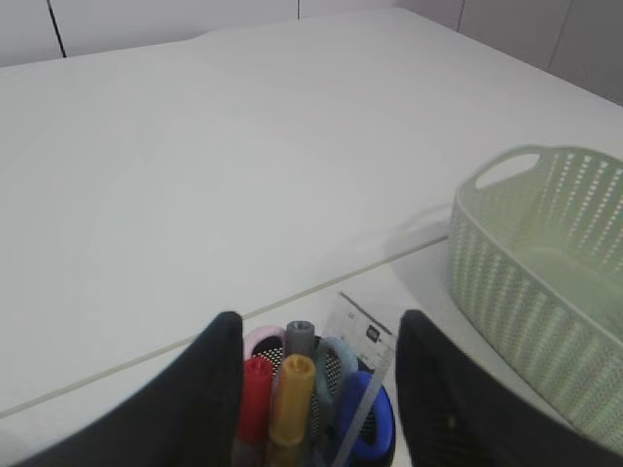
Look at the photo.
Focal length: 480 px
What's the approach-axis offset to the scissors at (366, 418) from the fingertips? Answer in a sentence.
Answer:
Moving straight along its axis, the tool tip reaches the level of the scissors at (366, 418) after 0.040 meters.
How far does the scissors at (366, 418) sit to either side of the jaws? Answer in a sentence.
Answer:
The sideways correction needed to align the end effector with the scissors at (366, 418) is 0.018 meters right.
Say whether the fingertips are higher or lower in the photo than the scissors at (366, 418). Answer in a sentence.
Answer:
In the photo, the fingertips appear higher than the scissors at (366, 418).
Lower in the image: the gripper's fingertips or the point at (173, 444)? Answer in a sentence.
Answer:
In the image, the point at (173, 444) appears lower than the gripper's fingertips.
